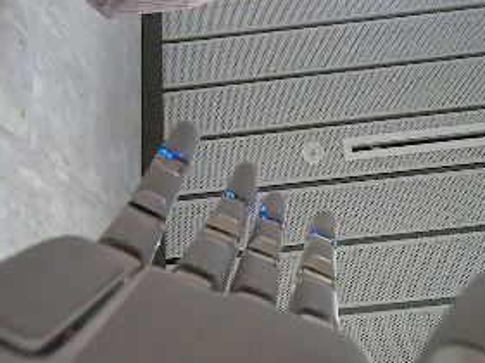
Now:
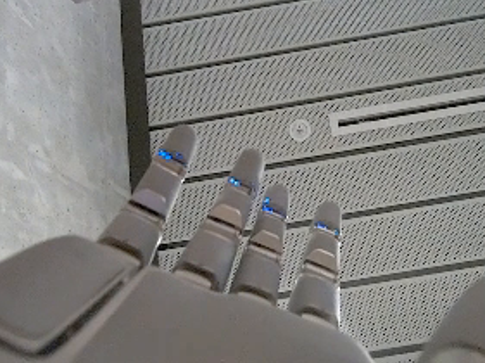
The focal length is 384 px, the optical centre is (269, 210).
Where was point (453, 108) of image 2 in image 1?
[465, 140]
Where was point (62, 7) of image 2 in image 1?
[90, 21]
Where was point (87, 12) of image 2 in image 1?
[112, 27]
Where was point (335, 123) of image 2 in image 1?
[349, 148]
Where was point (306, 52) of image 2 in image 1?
[322, 77]
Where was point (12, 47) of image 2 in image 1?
[41, 57]
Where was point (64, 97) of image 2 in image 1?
[86, 108]
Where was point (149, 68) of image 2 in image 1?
[166, 83]
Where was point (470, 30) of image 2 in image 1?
out of view
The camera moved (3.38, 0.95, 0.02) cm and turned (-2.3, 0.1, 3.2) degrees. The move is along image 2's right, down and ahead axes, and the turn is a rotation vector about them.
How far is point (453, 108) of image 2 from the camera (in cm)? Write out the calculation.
Match in image 1: (465, 140)
Lens distortion: small, but non-square pixels can throw off triangulation
Estimated depth ≈ 132.8 cm
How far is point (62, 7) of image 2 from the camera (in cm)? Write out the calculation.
Match in image 1: (90, 21)
Lens distortion: small, but non-square pixels can throw off triangulation
Estimated depth ≈ 104.0 cm
